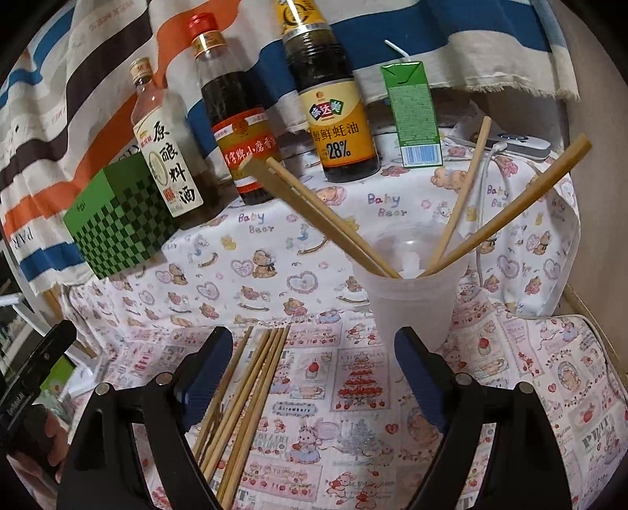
[request] is the camera less than 40 centimetres away from the green drink carton at (416, 114)
A) Yes
B) No
[reply] A
[request] Where along the depth axis is the translucent plastic cup at (412, 298), counting from the camera?
A) 8.0 centimetres
B) 30.0 centimetres
C) 58.0 centimetres
D) 15.5 centimetres
[reply] D
[request] How far does pixel (367, 66) lie from the point of view of this shot?
A) 20.1 centimetres
B) 12.4 centimetres
[reply] A
[request] Check: pixel (189, 279) nearer than 22 centimetres to camera?
A) No
B) Yes
[reply] A
[request] Is pixel (286, 391) nearer to the point the photo was taken from than pixel (384, 428)?
A) Yes
B) No
[reply] B
[request] Let me know the depth of pixel (284, 71).
A) 28.6 centimetres
B) 19.5 centimetres
[reply] B
[request] I need to know which is nearer the camera, pixel (452, 158) or pixel (169, 338).
A) pixel (452, 158)
B) pixel (169, 338)
[reply] A
